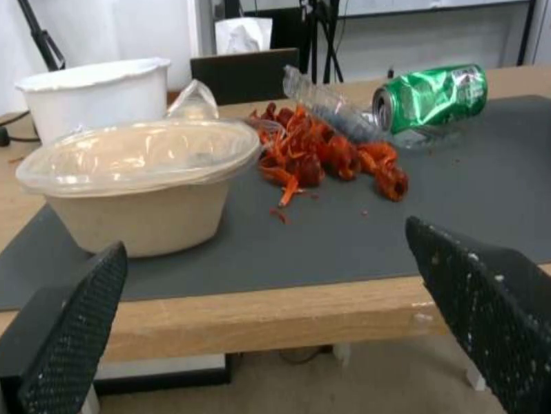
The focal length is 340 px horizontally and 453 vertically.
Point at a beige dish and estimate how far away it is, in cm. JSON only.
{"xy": [139, 195], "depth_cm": 24.5}
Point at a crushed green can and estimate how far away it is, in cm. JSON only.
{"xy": [432, 96], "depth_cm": 45.9}
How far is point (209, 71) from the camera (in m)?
0.706
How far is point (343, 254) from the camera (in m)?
0.278
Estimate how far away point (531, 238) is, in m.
0.274
